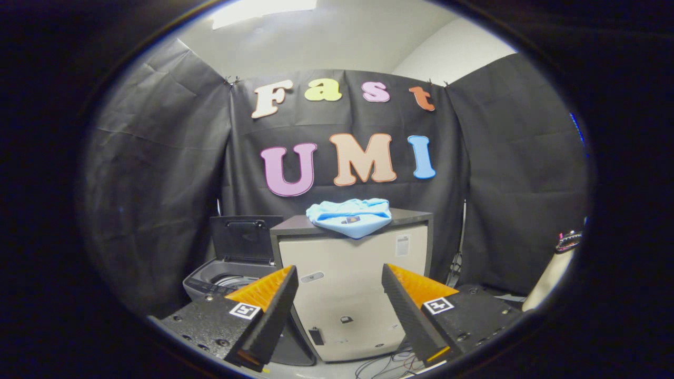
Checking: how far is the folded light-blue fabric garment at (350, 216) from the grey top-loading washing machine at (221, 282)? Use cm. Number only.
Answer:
58.1
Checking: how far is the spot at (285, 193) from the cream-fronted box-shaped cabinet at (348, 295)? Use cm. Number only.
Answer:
62.4
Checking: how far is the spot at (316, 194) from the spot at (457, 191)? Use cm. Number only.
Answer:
84.1
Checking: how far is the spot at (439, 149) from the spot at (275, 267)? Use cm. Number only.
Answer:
108.3
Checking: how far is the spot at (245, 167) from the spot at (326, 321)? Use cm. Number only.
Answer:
86.8
